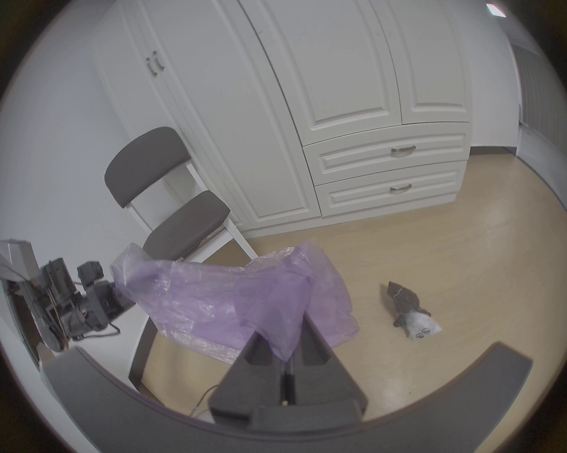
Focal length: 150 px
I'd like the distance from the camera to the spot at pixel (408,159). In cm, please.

Roughly 48.9 cm.

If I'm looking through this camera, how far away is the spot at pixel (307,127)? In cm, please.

Roughly 48.8 cm.

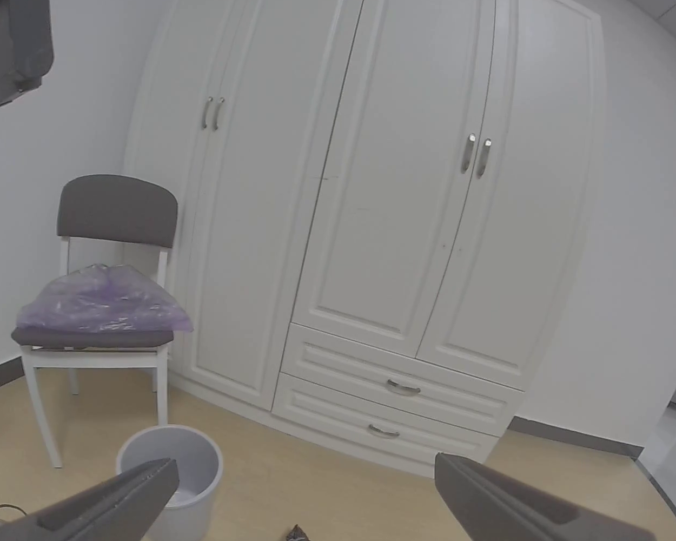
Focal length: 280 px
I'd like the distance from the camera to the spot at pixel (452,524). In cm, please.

Roughly 64.6 cm.

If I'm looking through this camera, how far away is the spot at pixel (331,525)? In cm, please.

Roughly 57.5 cm.

